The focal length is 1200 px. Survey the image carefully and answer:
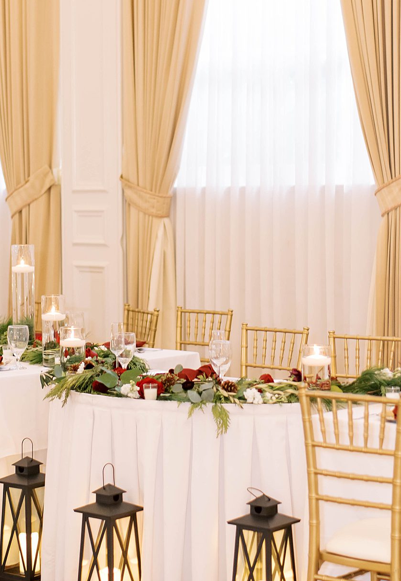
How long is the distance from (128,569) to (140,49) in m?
4.23

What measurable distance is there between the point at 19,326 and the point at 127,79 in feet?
9.72

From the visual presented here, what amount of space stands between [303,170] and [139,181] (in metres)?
1.18

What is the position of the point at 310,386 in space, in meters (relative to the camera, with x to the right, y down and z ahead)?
(0.39, 0.34, 4.35)

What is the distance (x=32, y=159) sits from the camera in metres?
8.60

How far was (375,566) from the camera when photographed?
3.75 meters

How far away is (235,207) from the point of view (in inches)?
308

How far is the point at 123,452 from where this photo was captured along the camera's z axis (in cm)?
474

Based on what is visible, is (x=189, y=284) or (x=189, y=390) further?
(x=189, y=284)

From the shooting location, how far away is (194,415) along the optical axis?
4580 millimetres

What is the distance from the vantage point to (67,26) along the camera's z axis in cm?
832

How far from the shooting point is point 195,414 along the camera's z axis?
4576 mm

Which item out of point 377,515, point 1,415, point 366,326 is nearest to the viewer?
point 377,515

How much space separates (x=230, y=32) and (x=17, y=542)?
3.92 meters

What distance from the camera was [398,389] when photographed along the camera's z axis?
4.49m

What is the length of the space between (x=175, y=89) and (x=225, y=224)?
941 millimetres

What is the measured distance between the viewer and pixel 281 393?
4.62 meters

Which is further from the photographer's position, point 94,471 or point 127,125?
point 127,125

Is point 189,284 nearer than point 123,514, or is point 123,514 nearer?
point 123,514

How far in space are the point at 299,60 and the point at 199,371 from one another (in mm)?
3271

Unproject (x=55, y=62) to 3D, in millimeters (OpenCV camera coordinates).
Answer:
(-1044, -1641, 8548)

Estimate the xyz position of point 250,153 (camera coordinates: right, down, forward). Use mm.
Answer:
(325, -887, 7737)

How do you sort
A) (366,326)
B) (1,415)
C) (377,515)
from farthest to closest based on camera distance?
(366,326), (1,415), (377,515)
